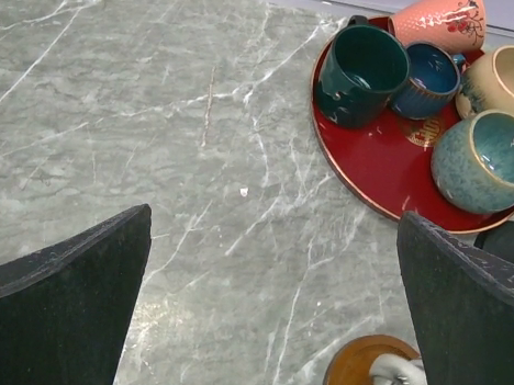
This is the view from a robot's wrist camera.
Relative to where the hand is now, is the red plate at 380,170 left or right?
Right
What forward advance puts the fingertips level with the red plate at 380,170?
23 centimeters
